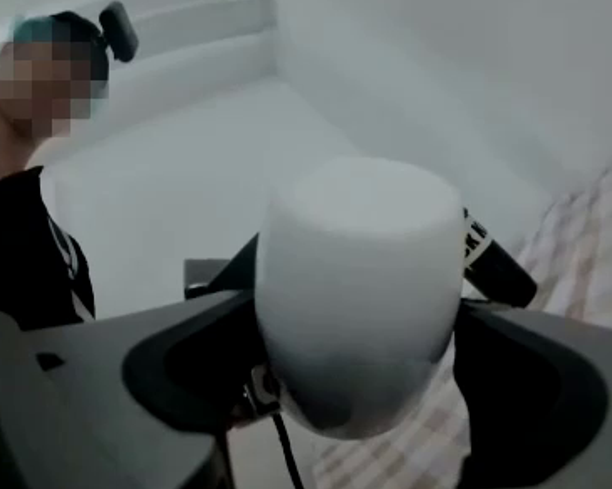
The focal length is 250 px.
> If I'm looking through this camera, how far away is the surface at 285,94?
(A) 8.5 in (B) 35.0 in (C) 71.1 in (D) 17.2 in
(B)
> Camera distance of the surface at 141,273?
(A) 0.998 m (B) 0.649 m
(B)
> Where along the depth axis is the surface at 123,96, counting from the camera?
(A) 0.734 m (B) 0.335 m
(A)
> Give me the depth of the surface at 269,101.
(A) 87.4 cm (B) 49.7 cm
(A)
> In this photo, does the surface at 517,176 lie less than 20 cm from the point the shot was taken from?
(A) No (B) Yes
(A)
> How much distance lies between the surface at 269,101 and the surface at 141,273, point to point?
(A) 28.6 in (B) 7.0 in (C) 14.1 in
(A)
